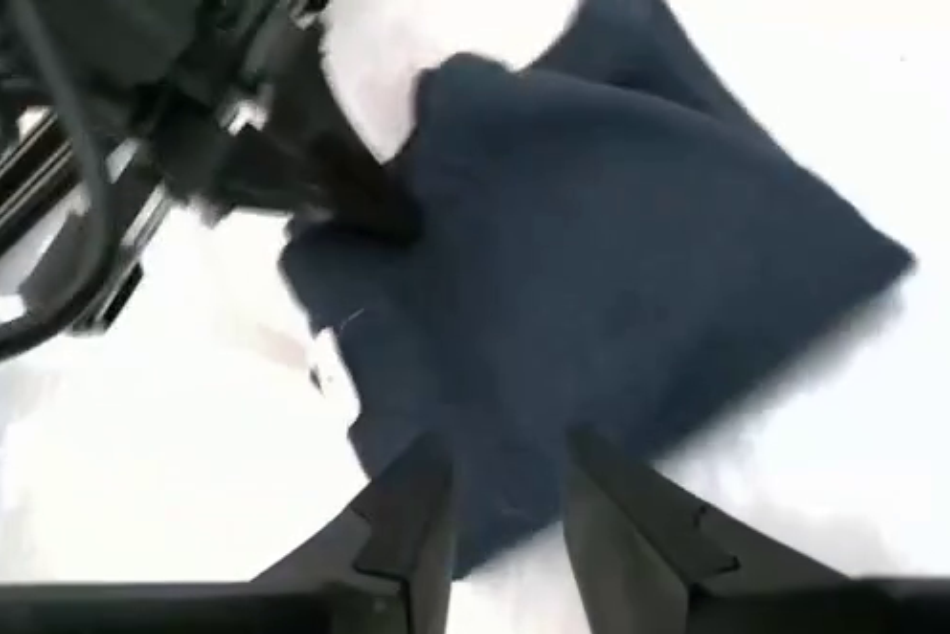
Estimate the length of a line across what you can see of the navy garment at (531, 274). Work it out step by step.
True size: about 16.7 cm
Endpoints: (362, 402), (746, 113)
Apparent size = sqrt((746 - 362)^2 + (402 - 113)^2) = 481 px
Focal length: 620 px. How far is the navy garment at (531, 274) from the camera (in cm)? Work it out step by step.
Distance from the camera = focal length * true size / apparent size = 620 * 16.7 / 481 = 21.5 cm
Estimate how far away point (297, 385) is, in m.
0.29
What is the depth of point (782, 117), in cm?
20.1
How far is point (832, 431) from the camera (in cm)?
17.1
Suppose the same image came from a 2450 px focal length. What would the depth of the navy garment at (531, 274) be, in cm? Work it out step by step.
Distance from the camera = focal length * true size / apparent size = 2450 * 16.7 / 481 = 85.1 cm
